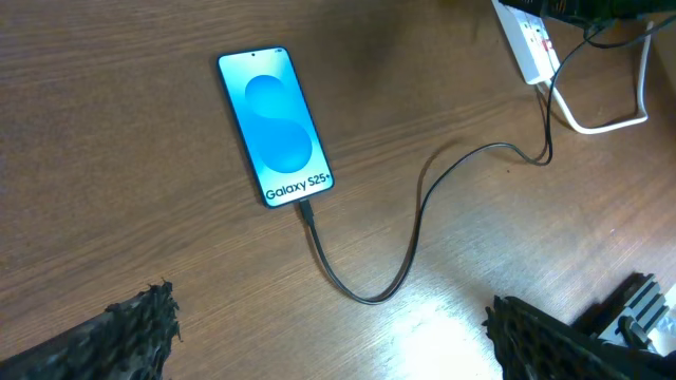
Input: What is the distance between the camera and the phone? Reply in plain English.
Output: The phone sits about 34.4 centimetres away.
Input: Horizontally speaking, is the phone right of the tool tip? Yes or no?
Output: no
